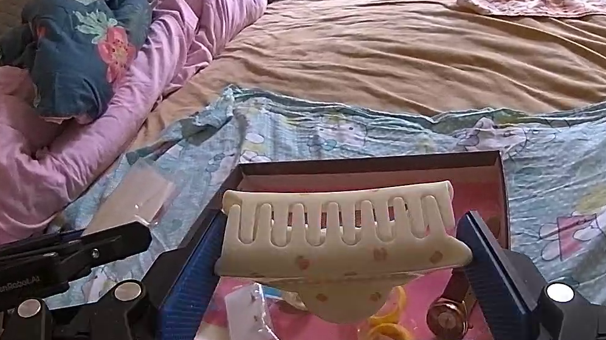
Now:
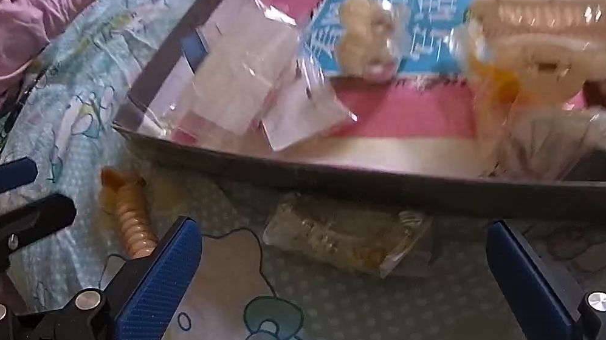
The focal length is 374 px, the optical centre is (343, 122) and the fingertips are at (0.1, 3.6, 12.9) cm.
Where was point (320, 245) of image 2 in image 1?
out of view
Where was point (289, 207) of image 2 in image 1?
out of view
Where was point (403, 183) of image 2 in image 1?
out of view
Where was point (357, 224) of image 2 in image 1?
out of view
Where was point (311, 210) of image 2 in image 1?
out of view
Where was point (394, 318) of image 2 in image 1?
out of view
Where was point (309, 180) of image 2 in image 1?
out of view
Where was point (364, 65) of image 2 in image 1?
[294, 301]
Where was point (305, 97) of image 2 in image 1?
[254, 320]
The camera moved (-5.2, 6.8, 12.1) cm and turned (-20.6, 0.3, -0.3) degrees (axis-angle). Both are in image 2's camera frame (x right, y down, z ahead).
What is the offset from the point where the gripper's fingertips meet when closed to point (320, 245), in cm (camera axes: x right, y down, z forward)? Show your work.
Same point in image 1: out of view, so can't triangulate
Estimated depth ≈ 13.5 cm
Right of the camera ≈ -0.9 cm
Down from the camera ≈ 4.6 cm
Offset = (right, down, depth) - fingertips = (-0.9, 4.6, 13.5) - (0.1, 3.6, 12.9) = (-1.0, 1.0, 0.6) cm
If I closed now, would that point be between the fingertips? maybe
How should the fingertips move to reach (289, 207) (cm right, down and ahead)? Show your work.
Same point in image 1: out of view, so can't triangulate
Estimated depth ≈ 15.0 cm
Right of the camera = (x - centre x) · depth / focal length = (289 - 343) · 15.0 / 374 = -2.2 cm
Down from the camera = (y - centre y) · depth / focal length = (207 - 122) · 15.0 / 374 = 3.4 cm
Offset = (right, down, depth) - fingertips = (-2.2, 3.4, 15.0) - (0.1, 3.6, 12.9) = (-2.3, -0.2, 2.1) cm
If I closed now, would that point be between the fingertips? no
